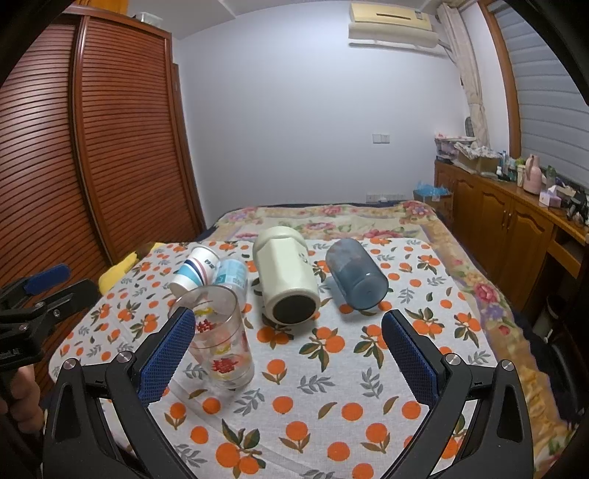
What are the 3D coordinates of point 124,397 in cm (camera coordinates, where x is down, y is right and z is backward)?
(4.5, -4.8, -4.2)

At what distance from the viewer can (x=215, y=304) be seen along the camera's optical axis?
0.197 m

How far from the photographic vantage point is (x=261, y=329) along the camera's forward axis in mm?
287

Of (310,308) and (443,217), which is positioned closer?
(310,308)

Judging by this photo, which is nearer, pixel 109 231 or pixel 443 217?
pixel 109 231

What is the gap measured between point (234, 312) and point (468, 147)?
6.297 feet

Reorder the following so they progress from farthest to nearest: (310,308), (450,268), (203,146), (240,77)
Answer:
(203,146), (240,77), (450,268), (310,308)

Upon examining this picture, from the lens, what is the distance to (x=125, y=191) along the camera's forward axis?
0.819m

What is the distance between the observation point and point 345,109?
1808 mm

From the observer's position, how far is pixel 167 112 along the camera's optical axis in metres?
1.048

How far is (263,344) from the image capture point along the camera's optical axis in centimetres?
26.4

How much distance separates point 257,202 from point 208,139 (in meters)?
0.881

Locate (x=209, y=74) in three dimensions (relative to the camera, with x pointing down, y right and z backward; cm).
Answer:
(-175.7, -81.3, -175.3)

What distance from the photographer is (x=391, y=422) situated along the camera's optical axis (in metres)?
0.149

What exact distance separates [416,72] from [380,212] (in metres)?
1.649

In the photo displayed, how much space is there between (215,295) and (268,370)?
0.110m

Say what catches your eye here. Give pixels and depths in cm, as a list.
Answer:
- dark blue tumbler (355,278): 28.2 cm
- cream mug (285,280): 26.7 cm
- red emblem (224,366): 18.3 cm
- floral blanket (331,221): 125.7 cm
- pale blue cup (232,275): 31.8 cm
- striped paper cup (193,271): 33.7 cm

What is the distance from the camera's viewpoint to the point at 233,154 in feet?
7.062
